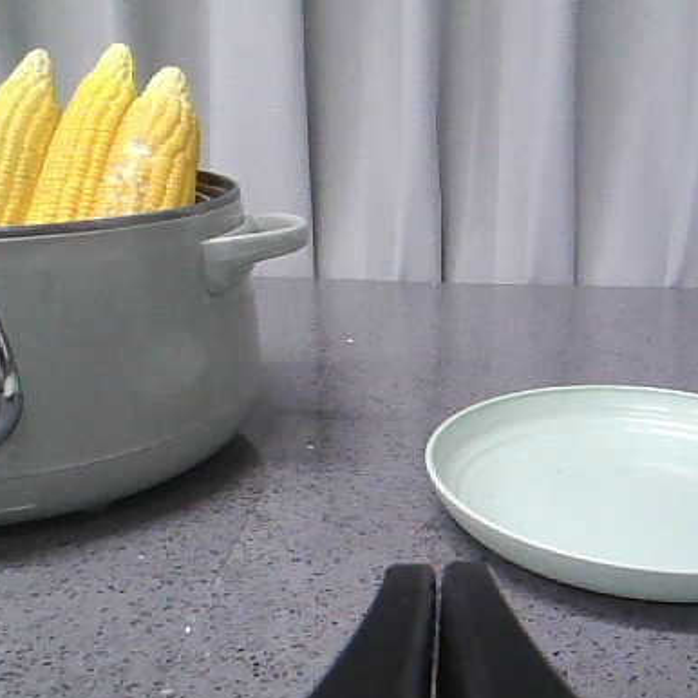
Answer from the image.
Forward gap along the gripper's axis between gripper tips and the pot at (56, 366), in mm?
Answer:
242 mm
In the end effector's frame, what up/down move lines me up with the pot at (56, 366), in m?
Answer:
Down 0.043 m
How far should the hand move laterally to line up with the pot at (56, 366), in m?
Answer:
Left 0.149 m
